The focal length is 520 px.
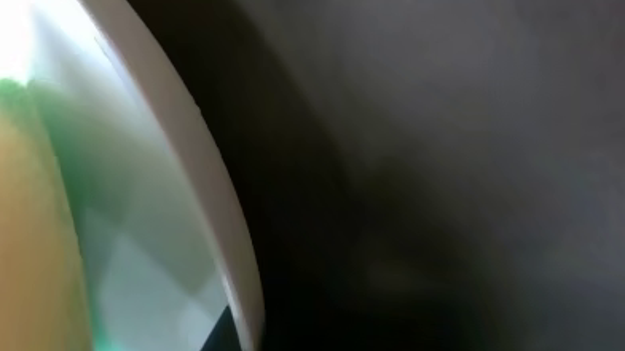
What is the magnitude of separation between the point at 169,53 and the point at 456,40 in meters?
0.047

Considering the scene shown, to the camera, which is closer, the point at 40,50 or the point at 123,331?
the point at 40,50

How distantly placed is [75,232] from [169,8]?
0.054 metres

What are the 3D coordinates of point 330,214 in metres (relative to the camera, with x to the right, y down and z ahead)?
(0.003, 0.006, 0.085)

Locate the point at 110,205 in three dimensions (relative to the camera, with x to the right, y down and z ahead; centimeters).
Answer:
(-4.1, 0.6, 10.1)

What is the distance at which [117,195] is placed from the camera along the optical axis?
0.327 feet

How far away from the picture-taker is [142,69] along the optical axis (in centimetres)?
7.7

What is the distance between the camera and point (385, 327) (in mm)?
88

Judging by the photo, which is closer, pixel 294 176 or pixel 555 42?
pixel 555 42

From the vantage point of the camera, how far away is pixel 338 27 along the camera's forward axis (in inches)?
2.87

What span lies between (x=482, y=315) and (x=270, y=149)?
0.041 m

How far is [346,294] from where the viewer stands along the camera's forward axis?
0.294ft

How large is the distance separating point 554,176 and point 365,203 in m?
0.026

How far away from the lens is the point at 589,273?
0.073 m

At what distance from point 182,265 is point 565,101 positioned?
7.1cm

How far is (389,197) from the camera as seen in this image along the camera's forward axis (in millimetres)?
80

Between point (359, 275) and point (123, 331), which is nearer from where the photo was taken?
point (359, 275)

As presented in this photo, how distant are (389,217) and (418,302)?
0.015 m

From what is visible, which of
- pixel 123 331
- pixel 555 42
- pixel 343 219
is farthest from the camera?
pixel 123 331

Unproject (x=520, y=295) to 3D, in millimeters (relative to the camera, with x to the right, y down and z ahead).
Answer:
(29, 17, 78)

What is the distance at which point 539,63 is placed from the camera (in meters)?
0.065

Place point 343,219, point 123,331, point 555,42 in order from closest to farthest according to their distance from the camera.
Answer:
1. point 555,42
2. point 343,219
3. point 123,331

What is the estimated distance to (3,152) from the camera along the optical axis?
0.094 metres
